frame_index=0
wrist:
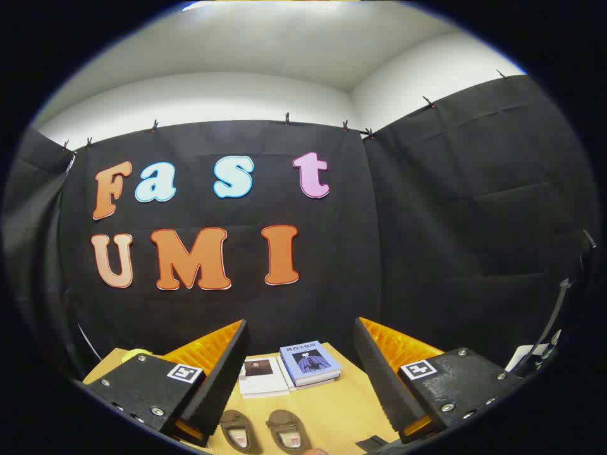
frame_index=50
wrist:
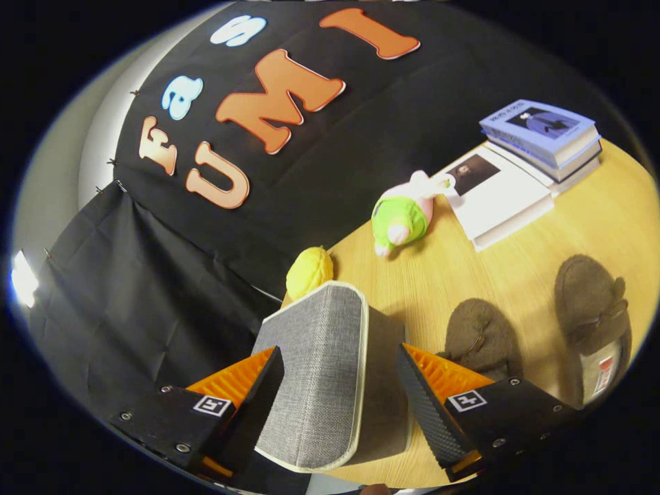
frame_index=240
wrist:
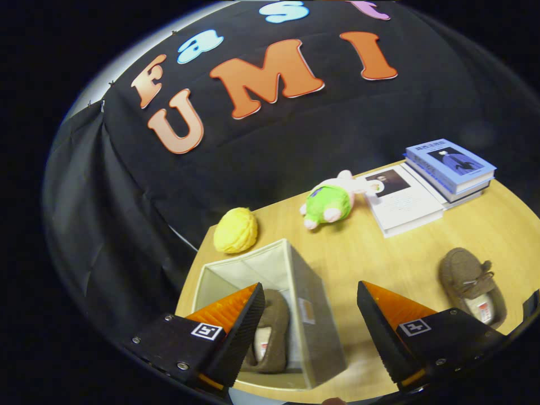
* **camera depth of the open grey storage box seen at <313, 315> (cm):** 19.6
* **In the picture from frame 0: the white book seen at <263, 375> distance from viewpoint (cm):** 55.7
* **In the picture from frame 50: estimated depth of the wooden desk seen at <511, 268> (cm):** 23.7
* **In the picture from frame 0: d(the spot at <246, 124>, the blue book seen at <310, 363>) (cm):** 134.7
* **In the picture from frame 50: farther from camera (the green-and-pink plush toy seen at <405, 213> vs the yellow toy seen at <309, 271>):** yellow toy
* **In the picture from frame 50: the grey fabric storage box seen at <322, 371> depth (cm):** 17.9
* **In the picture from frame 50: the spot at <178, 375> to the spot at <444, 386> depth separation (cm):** 63.4
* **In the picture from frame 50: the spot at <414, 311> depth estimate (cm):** 33.9
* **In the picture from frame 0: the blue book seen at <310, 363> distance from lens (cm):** 55.6
